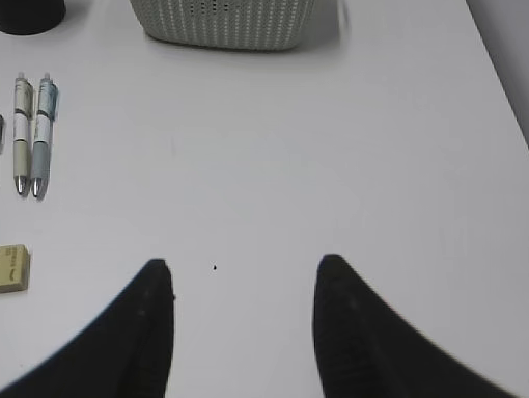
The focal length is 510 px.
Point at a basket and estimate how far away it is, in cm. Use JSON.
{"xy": [224, 3], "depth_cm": 46.1}
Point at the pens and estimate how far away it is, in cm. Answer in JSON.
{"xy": [17, 143], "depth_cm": 41.2}
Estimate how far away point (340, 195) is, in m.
0.407
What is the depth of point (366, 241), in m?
0.382
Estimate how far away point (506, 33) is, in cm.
53.0
